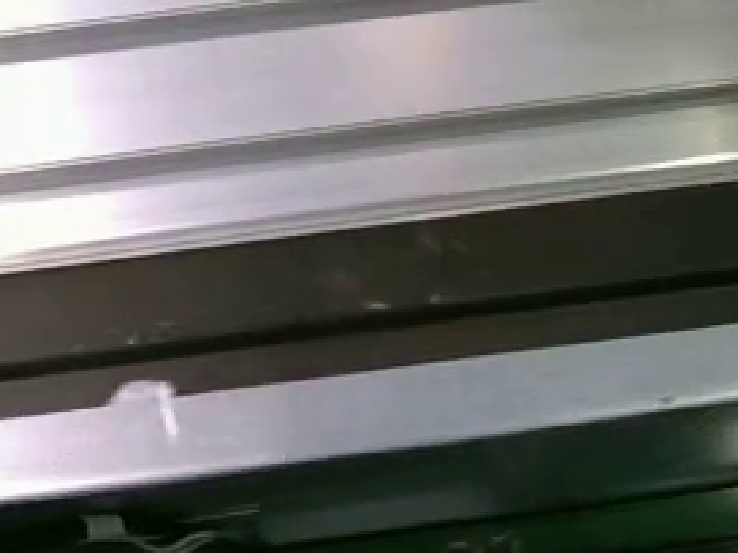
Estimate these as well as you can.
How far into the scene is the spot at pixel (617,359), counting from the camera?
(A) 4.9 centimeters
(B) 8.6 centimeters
(B)
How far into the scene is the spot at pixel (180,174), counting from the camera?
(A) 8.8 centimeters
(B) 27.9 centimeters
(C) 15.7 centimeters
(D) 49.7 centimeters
(B)
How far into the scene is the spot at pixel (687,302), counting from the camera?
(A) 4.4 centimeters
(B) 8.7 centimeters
(B)
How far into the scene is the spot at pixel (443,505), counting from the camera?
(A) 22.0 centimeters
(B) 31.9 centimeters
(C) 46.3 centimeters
(A)
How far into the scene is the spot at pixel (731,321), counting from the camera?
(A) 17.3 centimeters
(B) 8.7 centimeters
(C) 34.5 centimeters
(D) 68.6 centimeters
(B)
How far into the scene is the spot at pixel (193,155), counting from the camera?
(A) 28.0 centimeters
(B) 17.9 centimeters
(A)
